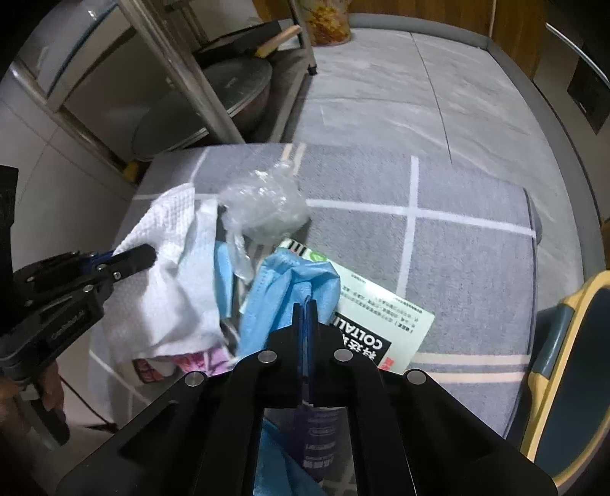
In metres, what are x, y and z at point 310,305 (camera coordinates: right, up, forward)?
(0.002, -0.027, 0.115)

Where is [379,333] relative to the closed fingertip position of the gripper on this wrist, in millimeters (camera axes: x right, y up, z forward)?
(49, -18, 16)

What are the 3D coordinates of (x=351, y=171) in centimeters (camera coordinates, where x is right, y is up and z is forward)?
(4.3, 7.7, 21.1)

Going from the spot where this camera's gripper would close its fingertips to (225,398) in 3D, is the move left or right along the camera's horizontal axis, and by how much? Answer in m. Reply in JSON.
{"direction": "left", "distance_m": 0.025}

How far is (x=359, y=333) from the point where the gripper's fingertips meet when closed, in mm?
44

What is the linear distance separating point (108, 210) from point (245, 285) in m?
0.544

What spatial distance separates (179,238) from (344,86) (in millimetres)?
704

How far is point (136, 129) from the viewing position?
37.7cm

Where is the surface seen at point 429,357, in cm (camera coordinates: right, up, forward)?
(9.4, -7.9, 14.7)

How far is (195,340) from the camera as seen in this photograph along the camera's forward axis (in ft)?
0.523

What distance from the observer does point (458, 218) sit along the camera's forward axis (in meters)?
0.173

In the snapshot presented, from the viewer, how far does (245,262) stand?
0.580 feet

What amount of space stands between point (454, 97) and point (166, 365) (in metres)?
0.907

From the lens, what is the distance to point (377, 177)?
20.3cm

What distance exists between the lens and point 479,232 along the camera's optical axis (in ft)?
0.537

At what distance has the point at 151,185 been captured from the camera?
0.277 m

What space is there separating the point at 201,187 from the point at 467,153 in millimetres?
577

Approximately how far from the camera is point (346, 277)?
16.3cm

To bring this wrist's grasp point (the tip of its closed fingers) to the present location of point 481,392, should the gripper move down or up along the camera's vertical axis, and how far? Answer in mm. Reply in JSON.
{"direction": "down", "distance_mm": 76}

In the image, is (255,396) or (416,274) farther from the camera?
(416,274)

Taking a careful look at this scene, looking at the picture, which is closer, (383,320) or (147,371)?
(383,320)

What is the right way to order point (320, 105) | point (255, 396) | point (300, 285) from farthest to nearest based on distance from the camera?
point (320, 105) → point (300, 285) → point (255, 396)

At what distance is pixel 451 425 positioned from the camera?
0.043 m

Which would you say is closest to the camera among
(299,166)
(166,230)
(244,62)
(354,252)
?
(166,230)

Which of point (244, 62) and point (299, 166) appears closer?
point (299, 166)

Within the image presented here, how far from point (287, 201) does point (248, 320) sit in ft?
0.286

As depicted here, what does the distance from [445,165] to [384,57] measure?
2.672 ft
